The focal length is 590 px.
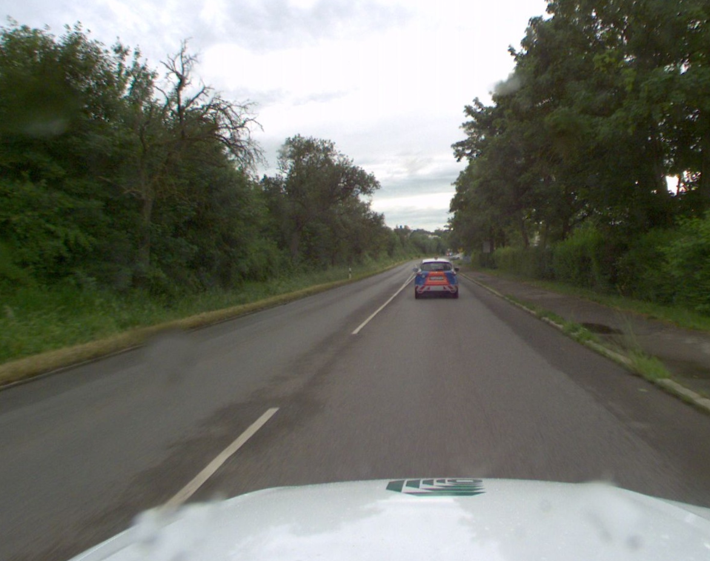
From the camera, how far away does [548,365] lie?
798cm

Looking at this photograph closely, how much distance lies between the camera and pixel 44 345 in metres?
12.6

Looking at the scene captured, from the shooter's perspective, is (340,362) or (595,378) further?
(340,362)

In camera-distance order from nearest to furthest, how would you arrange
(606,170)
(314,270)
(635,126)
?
(635,126), (606,170), (314,270)

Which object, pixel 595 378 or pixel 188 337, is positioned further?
pixel 188 337

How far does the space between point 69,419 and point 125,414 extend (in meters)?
0.53

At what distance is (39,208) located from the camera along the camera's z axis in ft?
65.9

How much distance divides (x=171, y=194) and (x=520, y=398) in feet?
59.7

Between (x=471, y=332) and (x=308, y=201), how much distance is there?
121ft

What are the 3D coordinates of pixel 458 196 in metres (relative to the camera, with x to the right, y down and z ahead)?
(12.03, -9.42, 65.46)

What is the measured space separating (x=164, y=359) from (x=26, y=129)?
42.0 ft

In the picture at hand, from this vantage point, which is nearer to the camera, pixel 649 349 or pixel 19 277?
pixel 649 349

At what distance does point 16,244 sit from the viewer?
1772cm

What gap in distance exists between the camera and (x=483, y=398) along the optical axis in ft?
20.6

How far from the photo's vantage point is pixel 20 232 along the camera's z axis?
1769 cm

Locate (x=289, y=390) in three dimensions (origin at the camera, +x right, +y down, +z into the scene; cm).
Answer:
(-71, 126, 709)

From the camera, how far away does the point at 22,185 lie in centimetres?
1966

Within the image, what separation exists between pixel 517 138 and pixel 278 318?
10379mm

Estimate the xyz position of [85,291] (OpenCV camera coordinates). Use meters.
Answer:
(-7.52, 0.28, 17.89)

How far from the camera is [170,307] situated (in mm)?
22148

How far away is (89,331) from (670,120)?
1667 cm

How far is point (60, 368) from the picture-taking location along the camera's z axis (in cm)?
1002

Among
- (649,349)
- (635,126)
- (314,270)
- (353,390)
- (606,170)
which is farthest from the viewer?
(314,270)
